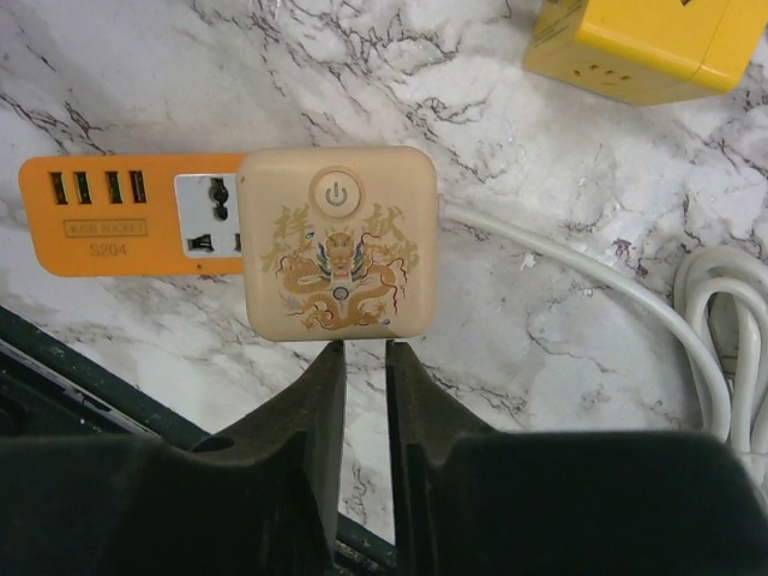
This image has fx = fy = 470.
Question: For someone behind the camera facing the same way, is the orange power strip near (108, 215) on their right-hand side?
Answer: no

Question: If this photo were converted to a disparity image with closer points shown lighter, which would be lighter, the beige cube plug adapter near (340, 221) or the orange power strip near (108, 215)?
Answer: the beige cube plug adapter

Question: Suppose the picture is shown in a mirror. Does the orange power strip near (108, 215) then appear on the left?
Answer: no

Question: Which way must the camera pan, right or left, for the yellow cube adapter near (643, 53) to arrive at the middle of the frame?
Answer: right

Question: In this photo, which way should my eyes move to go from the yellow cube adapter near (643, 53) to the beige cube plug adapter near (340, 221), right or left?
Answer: left

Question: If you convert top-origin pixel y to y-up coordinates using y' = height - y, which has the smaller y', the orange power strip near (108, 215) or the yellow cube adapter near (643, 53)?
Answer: the orange power strip

